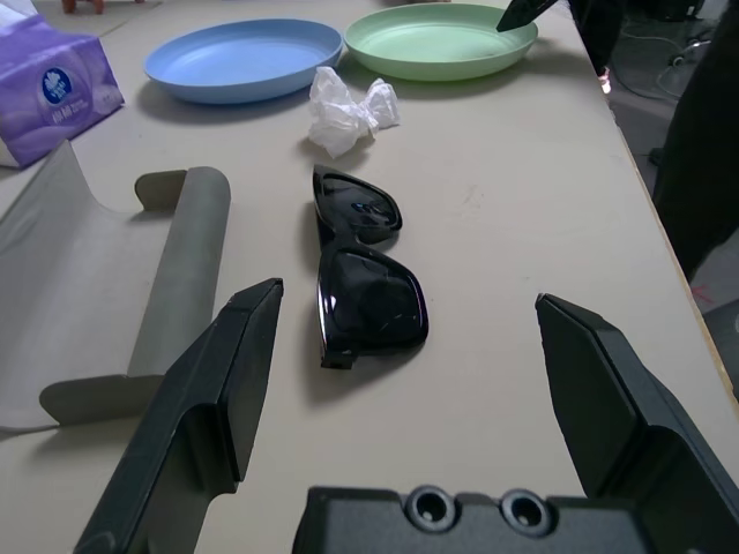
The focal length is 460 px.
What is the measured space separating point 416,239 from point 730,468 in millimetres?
175

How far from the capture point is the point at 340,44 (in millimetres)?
442

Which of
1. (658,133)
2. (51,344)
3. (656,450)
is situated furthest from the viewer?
(658,133)

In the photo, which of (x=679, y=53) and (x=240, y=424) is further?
(x=679, y=53)

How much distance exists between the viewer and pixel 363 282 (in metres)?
0.217

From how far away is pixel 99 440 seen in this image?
0.184 metres

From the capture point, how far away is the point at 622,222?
0.890ft

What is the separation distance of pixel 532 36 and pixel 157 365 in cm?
45.8

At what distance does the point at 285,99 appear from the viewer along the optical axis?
41.4 centimetres

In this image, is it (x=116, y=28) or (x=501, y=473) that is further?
(x=116, y=28)

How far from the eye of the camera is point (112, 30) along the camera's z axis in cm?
59.4

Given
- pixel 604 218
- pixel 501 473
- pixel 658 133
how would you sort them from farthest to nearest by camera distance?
1. pixel 658 133
2. pixel 604 218
3. pixel 501 473

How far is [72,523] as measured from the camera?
0.532 feet

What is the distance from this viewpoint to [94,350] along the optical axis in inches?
8.48

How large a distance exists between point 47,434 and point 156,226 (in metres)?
0.136

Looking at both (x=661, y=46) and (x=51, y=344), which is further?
(x=661, y=46)

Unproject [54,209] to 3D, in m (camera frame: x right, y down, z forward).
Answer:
(-0.166, -0.037, 0.238)

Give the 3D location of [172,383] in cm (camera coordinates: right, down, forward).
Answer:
(-3.6, 1.9, 8.3)

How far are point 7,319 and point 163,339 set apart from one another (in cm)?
7.4

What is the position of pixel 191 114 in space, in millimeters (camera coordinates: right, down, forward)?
(-158, -147, 401)

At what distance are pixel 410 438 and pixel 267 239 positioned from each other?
149mm

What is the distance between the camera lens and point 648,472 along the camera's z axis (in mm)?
81

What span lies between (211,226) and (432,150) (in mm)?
174
